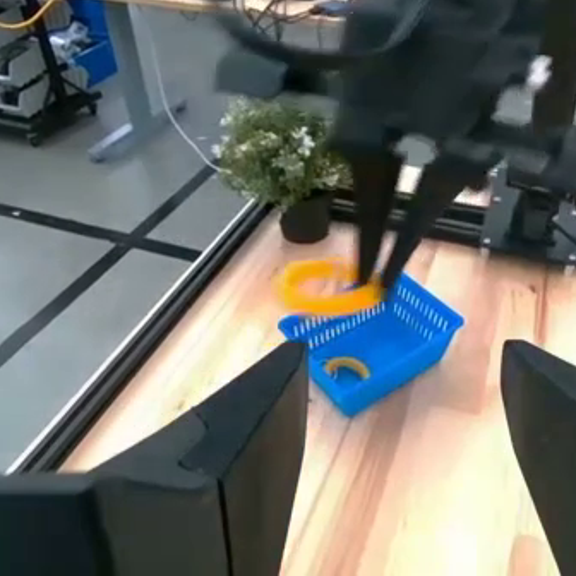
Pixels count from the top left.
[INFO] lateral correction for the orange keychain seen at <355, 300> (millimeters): 12 to the left
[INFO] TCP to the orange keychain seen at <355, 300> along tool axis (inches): 6
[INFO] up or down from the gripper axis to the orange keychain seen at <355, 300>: down
